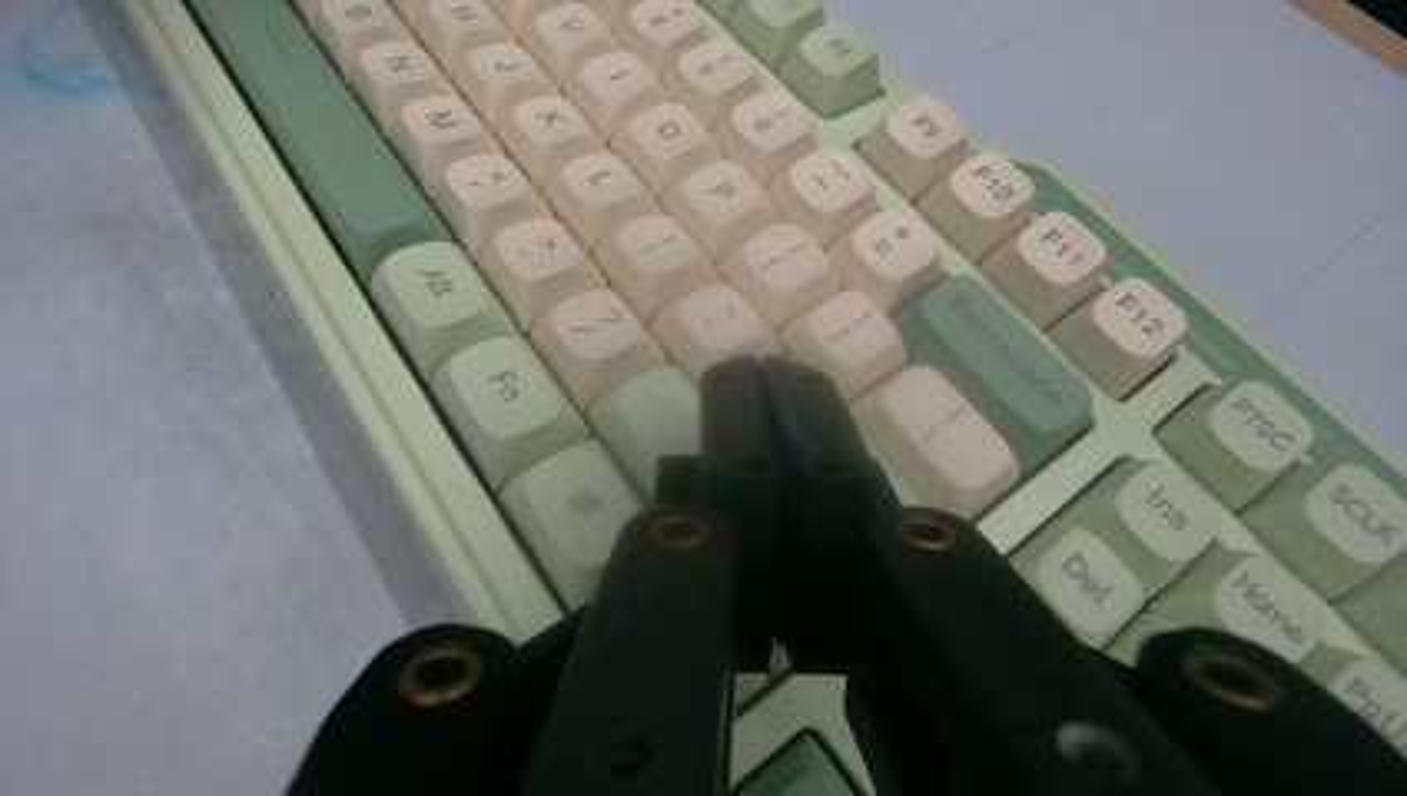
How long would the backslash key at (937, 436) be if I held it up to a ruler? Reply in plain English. Probably 26mm.
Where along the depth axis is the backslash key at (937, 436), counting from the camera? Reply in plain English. Depth: 119mm.
